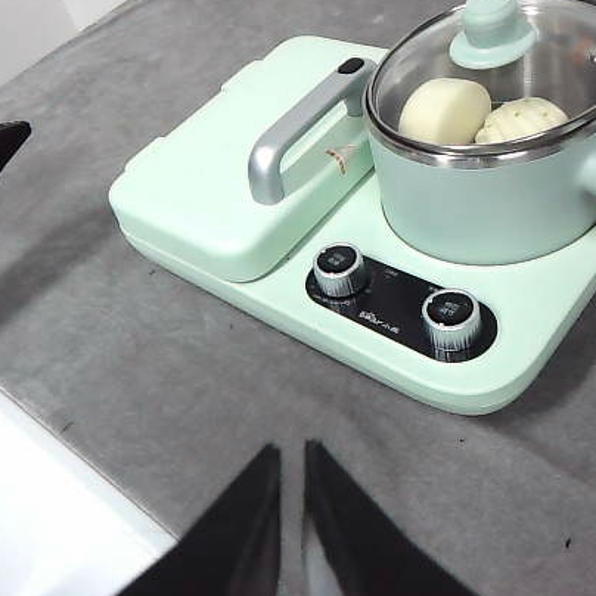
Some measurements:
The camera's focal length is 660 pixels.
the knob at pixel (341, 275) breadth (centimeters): 3
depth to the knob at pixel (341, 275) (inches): 17
